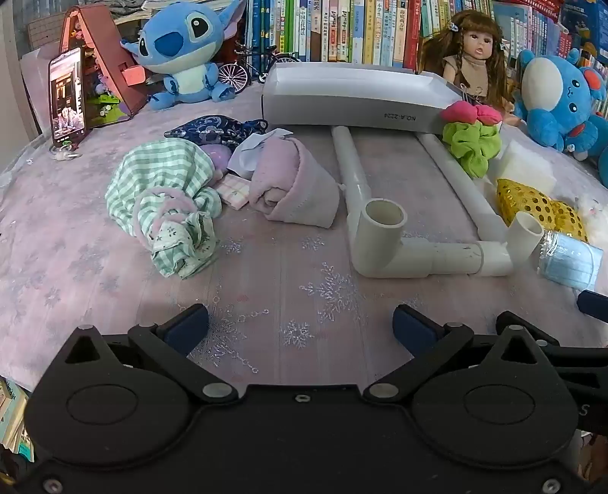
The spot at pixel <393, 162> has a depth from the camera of 26.8 centimeters.
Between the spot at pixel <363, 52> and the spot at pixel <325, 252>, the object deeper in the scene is the spot at pixel <363, 52>.
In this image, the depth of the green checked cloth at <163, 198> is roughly 15.2 centimeters.
